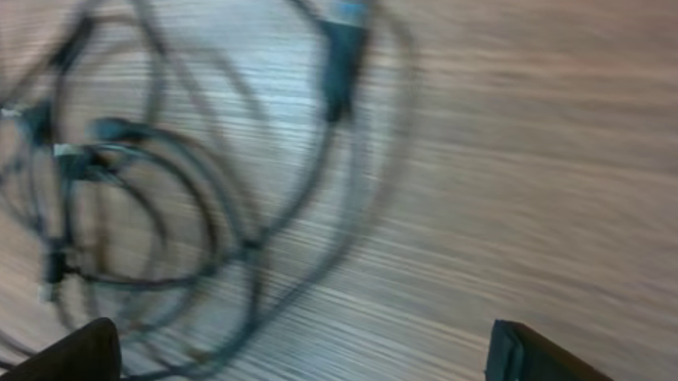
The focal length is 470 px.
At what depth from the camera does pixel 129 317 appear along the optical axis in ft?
0.831

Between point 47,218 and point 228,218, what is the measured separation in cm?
14.9

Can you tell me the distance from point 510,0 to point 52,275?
0.284 metres

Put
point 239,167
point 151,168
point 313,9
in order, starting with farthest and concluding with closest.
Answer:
point 151,168 → point 239,167 → point 313,9

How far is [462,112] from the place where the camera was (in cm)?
16.2

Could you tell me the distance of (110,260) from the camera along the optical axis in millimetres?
257

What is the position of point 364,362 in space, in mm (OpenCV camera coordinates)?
(10, 68, 188)

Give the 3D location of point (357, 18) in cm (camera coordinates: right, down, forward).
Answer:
(0.7, -6.5, 17.6)

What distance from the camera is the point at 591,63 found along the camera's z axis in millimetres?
143

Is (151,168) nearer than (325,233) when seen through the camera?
No

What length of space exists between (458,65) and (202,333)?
170 mm

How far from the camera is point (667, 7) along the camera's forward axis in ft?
0.438

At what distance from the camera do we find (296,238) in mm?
198

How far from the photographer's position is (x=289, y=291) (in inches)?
7.95

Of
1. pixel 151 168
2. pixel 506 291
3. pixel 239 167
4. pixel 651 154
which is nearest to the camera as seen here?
pixel 651 154

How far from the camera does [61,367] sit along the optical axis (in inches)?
2.80

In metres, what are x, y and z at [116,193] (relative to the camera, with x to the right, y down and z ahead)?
(-0.122, 0.002, 0.250)

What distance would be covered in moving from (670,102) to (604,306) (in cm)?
6.2

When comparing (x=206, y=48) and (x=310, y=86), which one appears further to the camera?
(x=206, y=48)

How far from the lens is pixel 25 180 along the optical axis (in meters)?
0.293

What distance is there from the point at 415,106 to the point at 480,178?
3.4cm

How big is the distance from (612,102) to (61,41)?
281 mm

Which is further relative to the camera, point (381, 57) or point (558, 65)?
point (381, 57)
